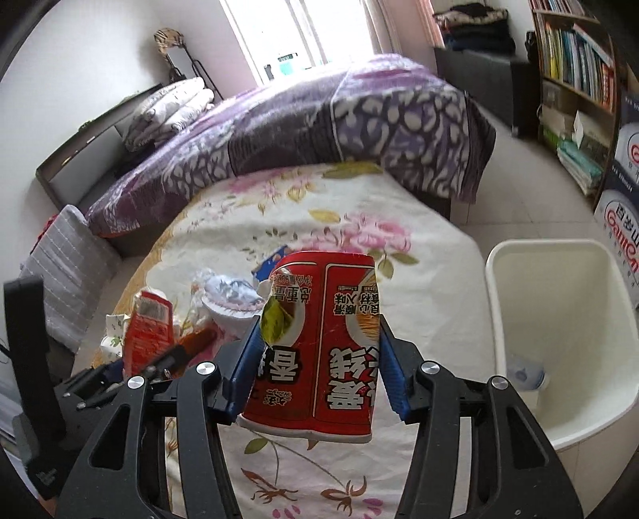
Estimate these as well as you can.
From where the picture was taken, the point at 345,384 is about 0.092 meters away.
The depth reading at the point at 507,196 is 0.591 meters.
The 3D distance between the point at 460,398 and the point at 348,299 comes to 0.063 meters.
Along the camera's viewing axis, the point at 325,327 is 0.103 meters out.
